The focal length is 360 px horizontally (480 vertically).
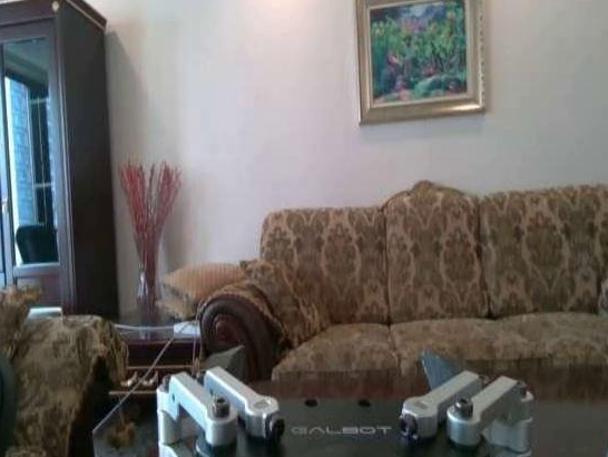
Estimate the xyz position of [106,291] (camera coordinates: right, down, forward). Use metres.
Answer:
(-1.365, 0.327, 2.505)

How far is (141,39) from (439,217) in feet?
7.277

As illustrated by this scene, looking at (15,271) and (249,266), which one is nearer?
(249,266)

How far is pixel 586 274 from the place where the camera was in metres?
1.795

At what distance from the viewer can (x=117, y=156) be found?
8.614 ft

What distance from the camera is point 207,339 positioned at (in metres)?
1.569

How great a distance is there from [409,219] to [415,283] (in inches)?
11.11

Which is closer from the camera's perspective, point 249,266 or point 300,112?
point 249,266

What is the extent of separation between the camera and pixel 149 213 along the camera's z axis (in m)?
2.431

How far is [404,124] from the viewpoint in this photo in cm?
232.9

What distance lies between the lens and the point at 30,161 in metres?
2.301

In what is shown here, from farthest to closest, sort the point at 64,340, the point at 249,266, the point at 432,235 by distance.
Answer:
1. the point at 432,235
2. the point at 249,266
3. the point at 64,340

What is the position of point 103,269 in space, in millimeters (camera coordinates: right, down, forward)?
(-1377, 210, 2489)

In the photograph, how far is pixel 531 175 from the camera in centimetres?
219.4

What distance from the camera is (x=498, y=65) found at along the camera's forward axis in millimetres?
2238

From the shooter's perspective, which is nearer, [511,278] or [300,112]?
[511,278]

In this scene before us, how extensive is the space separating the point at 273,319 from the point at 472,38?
1.812 meters

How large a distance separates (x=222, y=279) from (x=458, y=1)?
6.342 feet

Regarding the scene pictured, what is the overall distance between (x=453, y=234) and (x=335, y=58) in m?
1.142

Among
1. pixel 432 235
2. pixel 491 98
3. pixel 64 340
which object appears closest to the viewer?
pixel 64 340

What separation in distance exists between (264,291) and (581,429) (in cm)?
123.2

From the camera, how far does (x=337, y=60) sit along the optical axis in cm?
239.1

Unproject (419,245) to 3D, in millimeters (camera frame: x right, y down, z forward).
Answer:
(647, 73, 2005)
